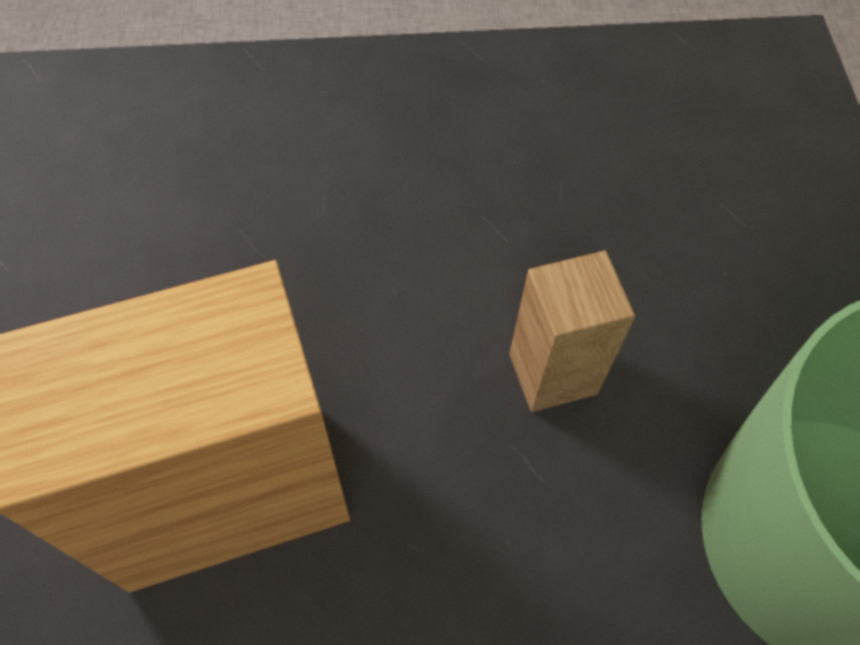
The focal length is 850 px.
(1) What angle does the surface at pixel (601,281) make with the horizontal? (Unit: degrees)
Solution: about 0°
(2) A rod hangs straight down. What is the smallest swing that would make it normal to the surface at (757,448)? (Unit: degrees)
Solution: about 87°
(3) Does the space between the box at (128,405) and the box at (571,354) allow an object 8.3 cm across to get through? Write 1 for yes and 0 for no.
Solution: 1
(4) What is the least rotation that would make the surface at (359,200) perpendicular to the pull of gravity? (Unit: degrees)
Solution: about 0°
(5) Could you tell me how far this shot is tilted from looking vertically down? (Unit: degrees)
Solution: about 28°
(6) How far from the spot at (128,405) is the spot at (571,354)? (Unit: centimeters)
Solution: about 27.5 cm
